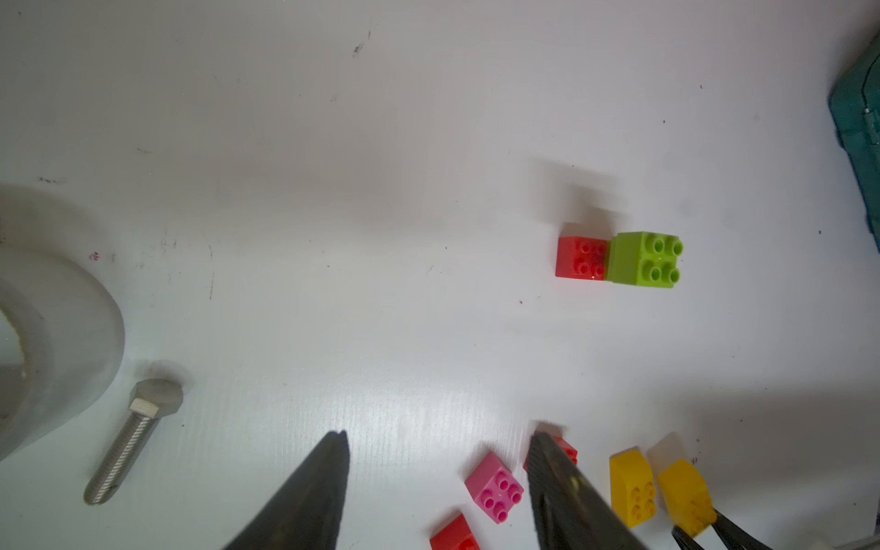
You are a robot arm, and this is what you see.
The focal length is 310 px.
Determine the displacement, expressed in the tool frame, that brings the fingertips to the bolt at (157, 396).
15.7 cm to the left, 4.6 cm down, 6.1 cm forward

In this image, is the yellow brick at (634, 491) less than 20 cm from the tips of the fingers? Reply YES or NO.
NO

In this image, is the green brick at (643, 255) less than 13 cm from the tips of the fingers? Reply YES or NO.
NO

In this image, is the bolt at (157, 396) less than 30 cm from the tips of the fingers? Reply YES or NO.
YES

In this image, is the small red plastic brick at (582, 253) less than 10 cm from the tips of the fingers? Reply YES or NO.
NO

